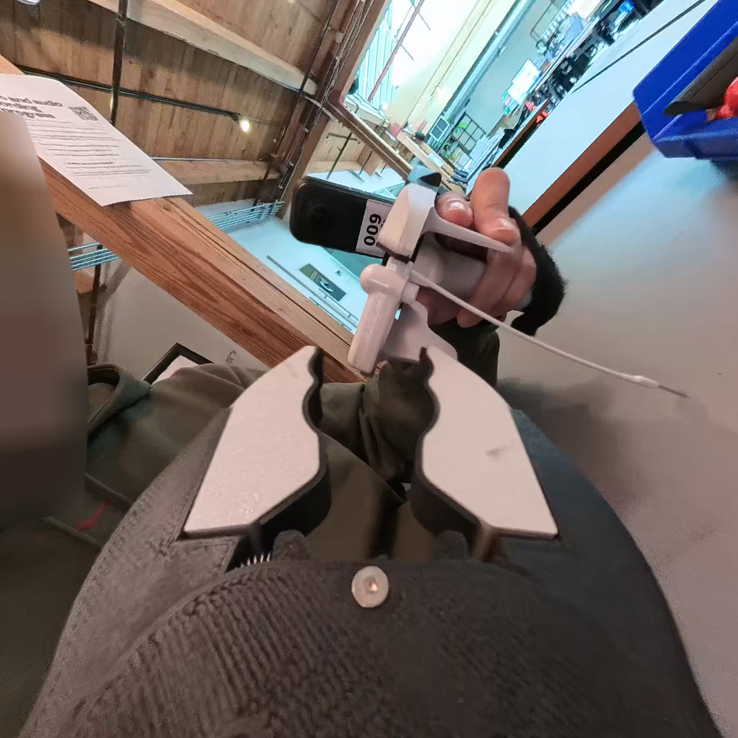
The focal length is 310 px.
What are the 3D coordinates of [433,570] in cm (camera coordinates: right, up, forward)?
(1.1, -3.4, 5.2)

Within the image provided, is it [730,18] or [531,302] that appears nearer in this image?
[531,302]

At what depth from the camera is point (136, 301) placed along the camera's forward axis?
325.5cm

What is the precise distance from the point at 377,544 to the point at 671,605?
0.660ft

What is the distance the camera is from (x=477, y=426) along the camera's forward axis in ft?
0.283

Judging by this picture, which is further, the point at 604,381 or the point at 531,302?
the point at 604,381

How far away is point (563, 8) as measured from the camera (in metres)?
4.112

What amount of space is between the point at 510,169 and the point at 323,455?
1.573 meters

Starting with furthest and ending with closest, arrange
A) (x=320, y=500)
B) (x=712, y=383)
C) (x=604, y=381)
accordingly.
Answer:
(x=604, y=381) → (x=712, y=383) → (x=320, y=500)

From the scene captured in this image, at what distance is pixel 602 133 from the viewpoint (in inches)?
20.28

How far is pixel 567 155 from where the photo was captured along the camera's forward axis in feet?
2.053

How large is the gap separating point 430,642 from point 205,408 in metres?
0.395

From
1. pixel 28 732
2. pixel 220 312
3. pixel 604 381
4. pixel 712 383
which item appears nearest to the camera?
pixel 28 732

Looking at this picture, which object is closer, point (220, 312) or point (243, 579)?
point (243, 579)

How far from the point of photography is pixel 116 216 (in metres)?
0.775

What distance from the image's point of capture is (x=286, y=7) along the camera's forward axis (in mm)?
3350

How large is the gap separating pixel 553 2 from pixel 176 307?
619.0 cm

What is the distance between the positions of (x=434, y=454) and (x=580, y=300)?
352 mm

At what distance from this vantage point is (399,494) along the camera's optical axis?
0.395 m

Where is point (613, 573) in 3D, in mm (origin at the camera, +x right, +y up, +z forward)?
(43, -36, 55)

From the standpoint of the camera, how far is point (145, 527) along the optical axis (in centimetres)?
6.2

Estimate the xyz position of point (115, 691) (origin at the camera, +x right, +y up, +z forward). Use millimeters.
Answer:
(-32, -41, 40)

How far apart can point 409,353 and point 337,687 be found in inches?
5.69
